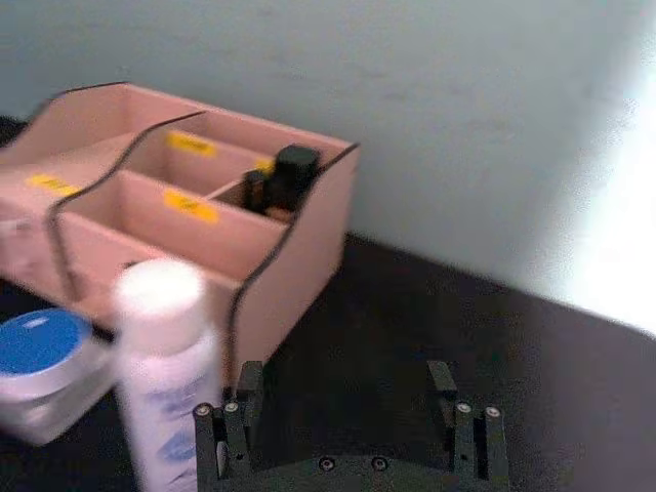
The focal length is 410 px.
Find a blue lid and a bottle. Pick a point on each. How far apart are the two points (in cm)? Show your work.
Blue lid: pixel (37, 338), depth ≈ 23.9 cm
Bottle: pixel (167, 358), depth ≈ 16.3 cm
Difference in the image plane ≈ 10.9 cm
Depth difference = 23.9 - 16.3 = 7.6 cm
Distance = √(difference in the image plane² + depth difference²) = √(10.9² + 7.6²) = 13.3 cm
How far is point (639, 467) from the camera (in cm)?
28.6
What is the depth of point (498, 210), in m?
0.425
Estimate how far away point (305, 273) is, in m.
0.336
